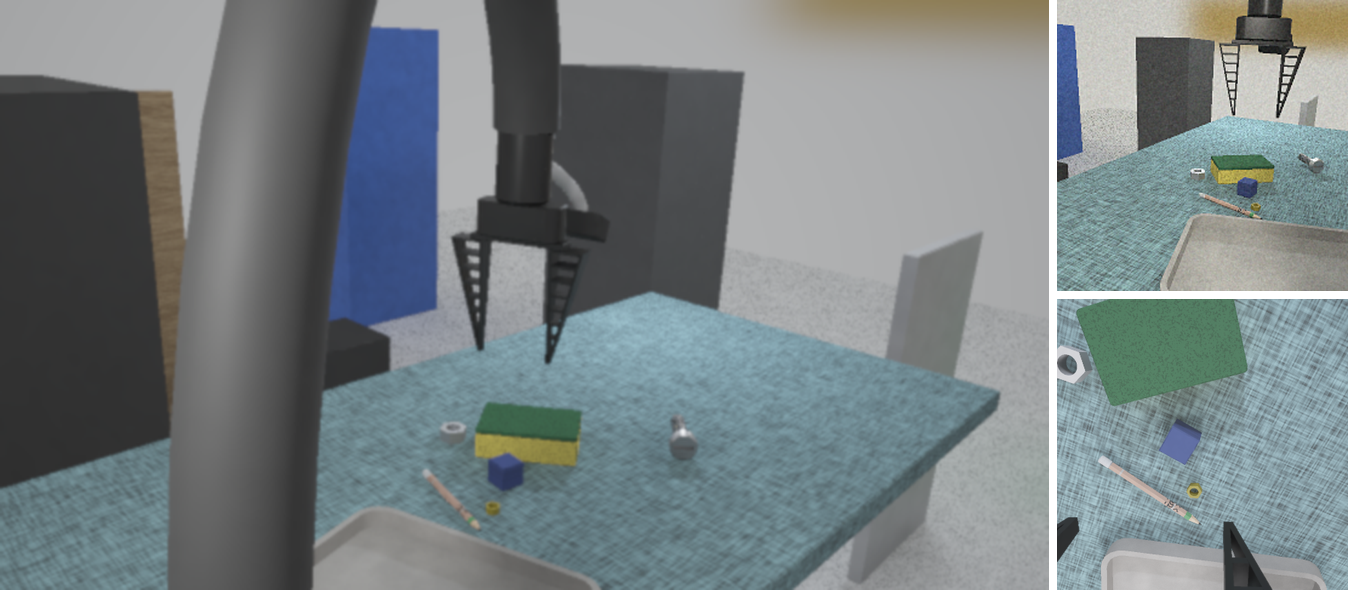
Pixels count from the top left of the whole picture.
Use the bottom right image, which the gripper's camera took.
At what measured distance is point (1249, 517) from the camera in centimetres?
27.2

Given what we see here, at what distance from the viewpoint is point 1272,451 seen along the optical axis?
24.7cm

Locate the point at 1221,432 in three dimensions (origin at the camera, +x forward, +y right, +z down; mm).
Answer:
(244, 17, -11)

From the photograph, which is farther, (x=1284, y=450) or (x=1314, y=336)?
(x=1284, y=450)

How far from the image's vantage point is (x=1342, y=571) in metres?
0.29

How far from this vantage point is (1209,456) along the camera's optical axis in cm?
25.3

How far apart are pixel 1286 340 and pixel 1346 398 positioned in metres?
0.07

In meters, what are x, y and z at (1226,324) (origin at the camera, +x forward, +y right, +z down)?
(0.184, 0.016, -0.080)

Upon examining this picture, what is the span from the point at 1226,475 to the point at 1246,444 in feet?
0.12

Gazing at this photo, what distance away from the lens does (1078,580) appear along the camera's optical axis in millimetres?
315

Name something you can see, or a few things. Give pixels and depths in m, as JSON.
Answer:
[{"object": "cube", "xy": [1180, 441], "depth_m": 0.223}, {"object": "sponge", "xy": [1162, 344], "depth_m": 0.191}, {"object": "nut", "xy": [1194, 494], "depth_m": 0.264}, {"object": "pencil", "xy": [1146, 488], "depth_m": 0.261}]

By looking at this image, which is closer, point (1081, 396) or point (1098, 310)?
point (1098, 310)

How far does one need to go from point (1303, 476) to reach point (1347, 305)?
144mm

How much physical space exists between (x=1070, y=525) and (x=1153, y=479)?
14.8cm

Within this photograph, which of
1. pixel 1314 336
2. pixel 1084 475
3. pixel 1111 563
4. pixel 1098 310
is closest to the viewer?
pixel 1098 310

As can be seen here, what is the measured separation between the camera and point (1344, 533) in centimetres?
27.1

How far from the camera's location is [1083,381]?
23.7cm

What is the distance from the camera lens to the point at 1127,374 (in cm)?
20.0
